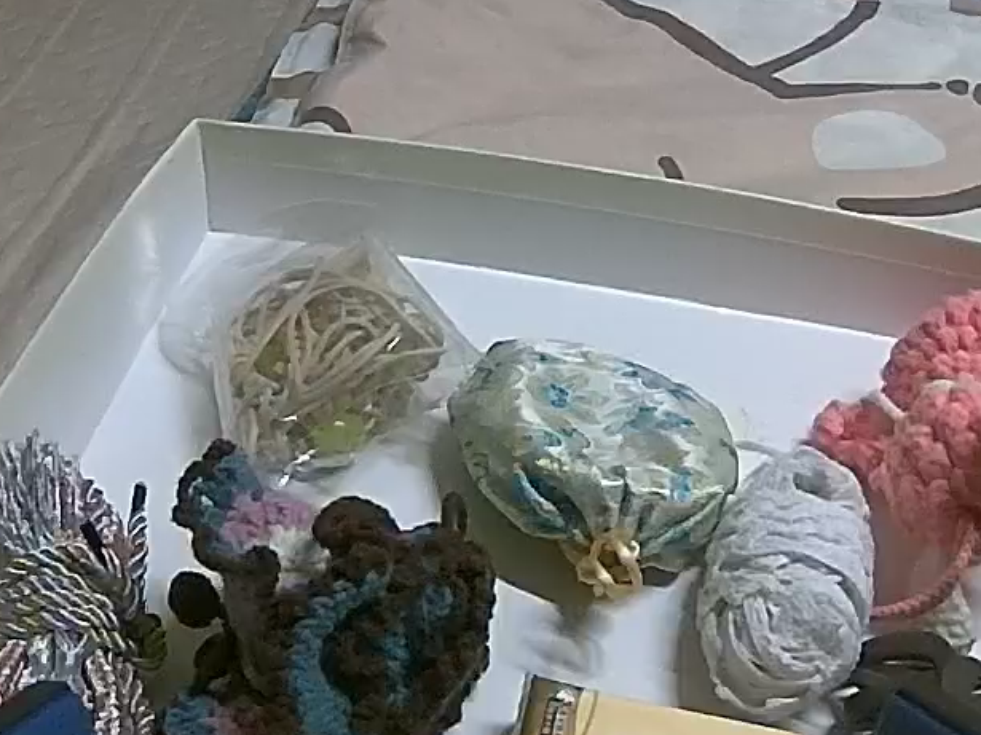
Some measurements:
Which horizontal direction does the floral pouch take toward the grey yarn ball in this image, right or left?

Right

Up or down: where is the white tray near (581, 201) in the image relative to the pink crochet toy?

Up

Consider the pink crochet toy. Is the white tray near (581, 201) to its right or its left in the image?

Left

